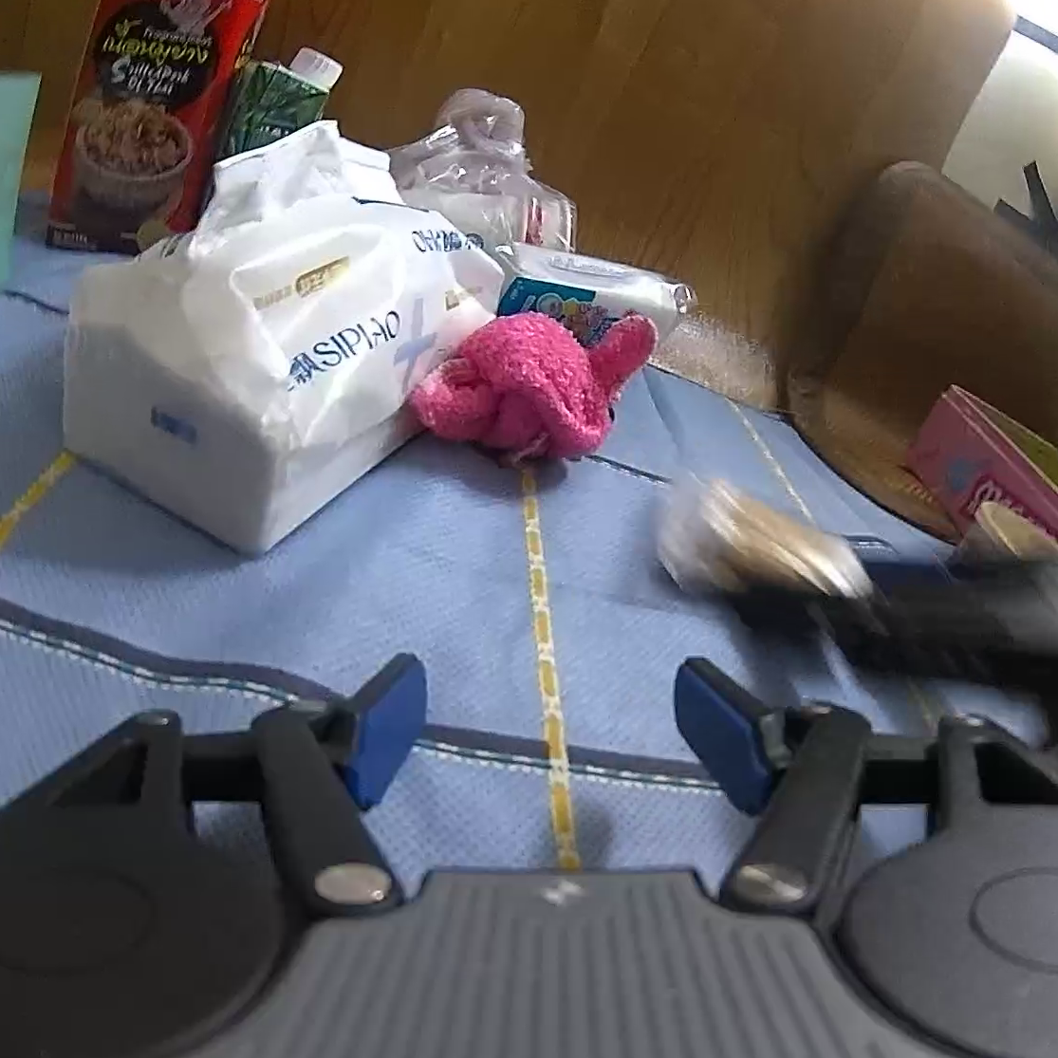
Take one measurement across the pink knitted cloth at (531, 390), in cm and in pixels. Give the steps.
True size ≈ 5.4 cm
Edges: (529, 460), (534, 312)
Apparent size = √((534 - 529)² + (460 - 312)²) = 148 px
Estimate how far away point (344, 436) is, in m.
0.184
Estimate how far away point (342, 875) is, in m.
0.060
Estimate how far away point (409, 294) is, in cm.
20.4
